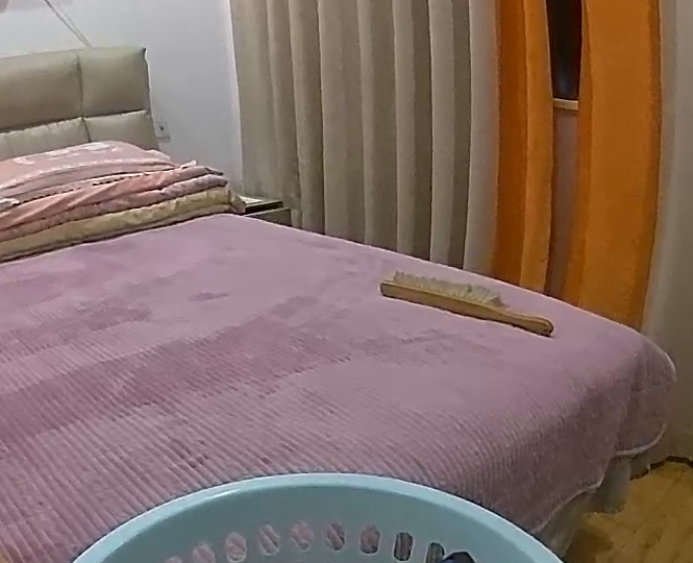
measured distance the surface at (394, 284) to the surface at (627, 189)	0.81 m.
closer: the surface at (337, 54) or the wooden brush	The wooden brush.
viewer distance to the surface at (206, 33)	2.68 m.
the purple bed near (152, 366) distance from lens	0.90 m.
